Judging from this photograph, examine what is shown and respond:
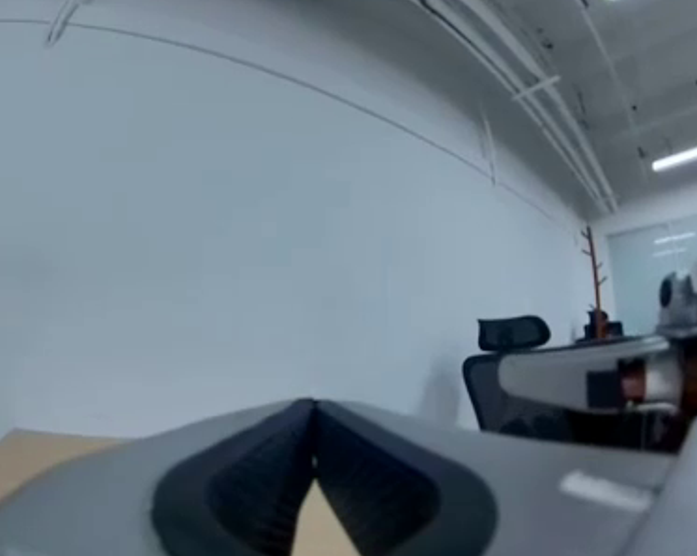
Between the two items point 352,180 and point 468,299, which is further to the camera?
point 468,299

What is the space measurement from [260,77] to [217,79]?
0.182m

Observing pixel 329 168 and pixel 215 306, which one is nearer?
pixel 215 306

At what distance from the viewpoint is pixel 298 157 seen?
98.7 cm

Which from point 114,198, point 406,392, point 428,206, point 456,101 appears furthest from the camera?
point 456,101

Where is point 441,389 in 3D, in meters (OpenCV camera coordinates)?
(0.453, 0.528, 1.306)

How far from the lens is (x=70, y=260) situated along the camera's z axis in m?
0.534

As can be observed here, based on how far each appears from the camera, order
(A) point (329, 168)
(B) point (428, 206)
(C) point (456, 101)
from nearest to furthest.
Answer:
(A) point (329, 168)
(B) point (428, 206)
(C) point (456, 101)

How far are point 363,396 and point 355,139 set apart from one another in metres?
1.069

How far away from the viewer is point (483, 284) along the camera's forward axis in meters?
1.600

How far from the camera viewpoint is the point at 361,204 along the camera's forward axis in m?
1.135

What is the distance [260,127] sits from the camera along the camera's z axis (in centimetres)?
91.0

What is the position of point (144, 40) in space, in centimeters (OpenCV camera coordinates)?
(-71.2, -88.7, 66.3)

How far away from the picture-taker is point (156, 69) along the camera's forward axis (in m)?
0.692

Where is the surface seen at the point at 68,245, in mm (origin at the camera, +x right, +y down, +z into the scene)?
(-748, -82, 532)

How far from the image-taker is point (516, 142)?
7.573ft

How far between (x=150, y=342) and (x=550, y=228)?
3152 millimetres

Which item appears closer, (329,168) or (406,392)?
(329,168)

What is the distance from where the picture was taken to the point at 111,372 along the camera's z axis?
57.5cm

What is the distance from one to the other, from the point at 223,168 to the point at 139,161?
0.269 m

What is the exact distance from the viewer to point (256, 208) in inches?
34.44

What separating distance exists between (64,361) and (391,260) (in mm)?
1185

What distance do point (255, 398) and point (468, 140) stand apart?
1.943 meters
